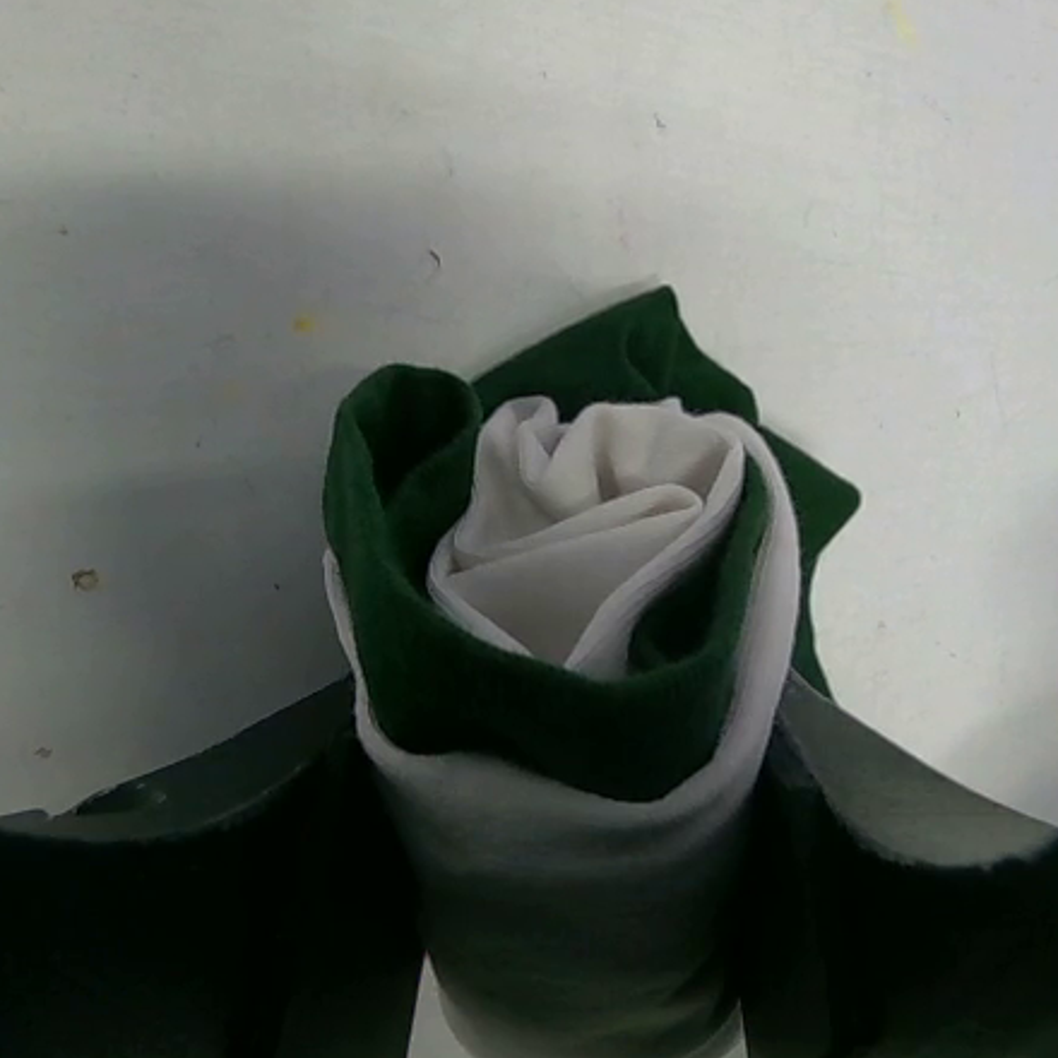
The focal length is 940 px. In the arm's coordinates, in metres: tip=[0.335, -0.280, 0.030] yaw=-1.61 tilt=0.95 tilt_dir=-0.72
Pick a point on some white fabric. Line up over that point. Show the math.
White fabric: at (571, 905)
Going straight down, the gripper lands at: (522, 607)
Gap right in the picture ≈ -0.039 m, after correcting for the viewing angle (in raw pixels, the point is right of the landing spot)
Gap up in the picture ≈ -0.009 m
Picture right, in the arm's axes = (cos(yaw), sin(yaw)) = (cos(-1.61), sin(-1.61)) = (-0.039, -0.999)
Picture up, in the arm's axes = (-sin(yaw), cos(yaw)) = (0.999, -0.039)
Move = gap right × picture right + gap up × picture up = -0.039 × (-0.039, -0.999) + (-0.009) × (0.999, -0.039) = (-0.007, 0.039) m
New position = tip + move = (0.335, -0.280) + (-0.007, 0.039) = (0.328, -0.241) m
Length of the move = √((-0.007)² + 0.039²) = 0.040 m
Lined up before the move (within 0.02 m)? 0.040 ≥ 0.02, so no
